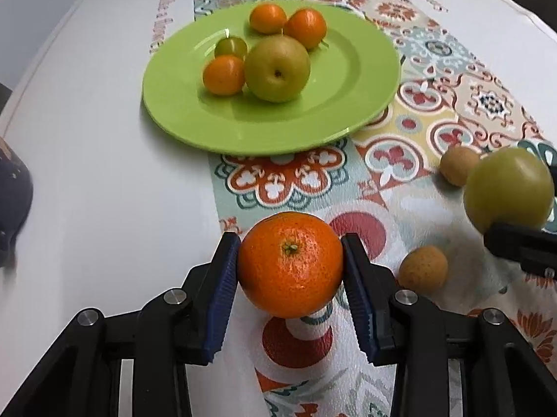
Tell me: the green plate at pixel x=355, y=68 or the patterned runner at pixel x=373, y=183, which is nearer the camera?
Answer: The patterned runner, it seems.
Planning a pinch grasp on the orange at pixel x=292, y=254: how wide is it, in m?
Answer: It's about 0.038 m across.
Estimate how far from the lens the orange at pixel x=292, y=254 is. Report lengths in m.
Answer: That's 0.100 m.
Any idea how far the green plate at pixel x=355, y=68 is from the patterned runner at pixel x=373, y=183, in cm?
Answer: Estimated: 10.8 cm.
